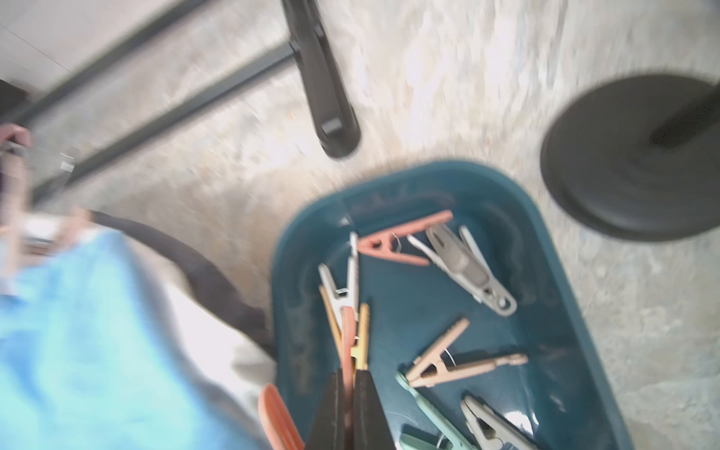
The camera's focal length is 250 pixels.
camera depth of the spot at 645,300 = 6.4 inches
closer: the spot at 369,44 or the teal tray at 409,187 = the teal tray at 409,187
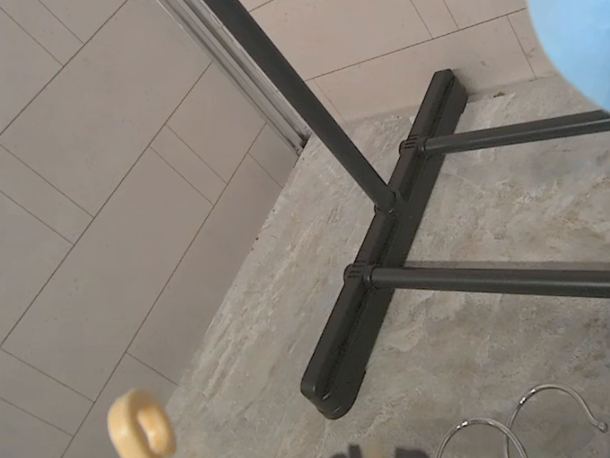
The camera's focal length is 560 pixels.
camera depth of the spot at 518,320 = 17.3 inches
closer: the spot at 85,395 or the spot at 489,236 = the spot at 489,236
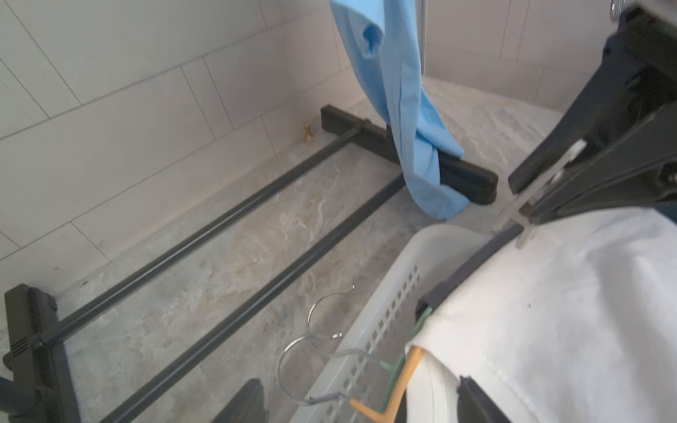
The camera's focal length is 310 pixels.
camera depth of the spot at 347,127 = 23.8 inches
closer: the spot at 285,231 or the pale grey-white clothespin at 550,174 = the pale grey-white clothespin at 550,174
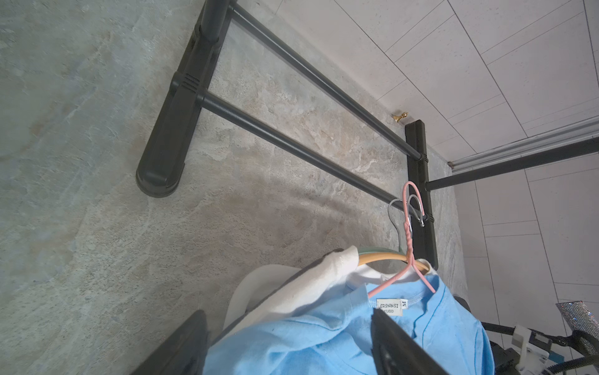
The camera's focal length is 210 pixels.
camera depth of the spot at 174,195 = 9.2 inches
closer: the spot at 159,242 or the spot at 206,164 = the spot at 159,242
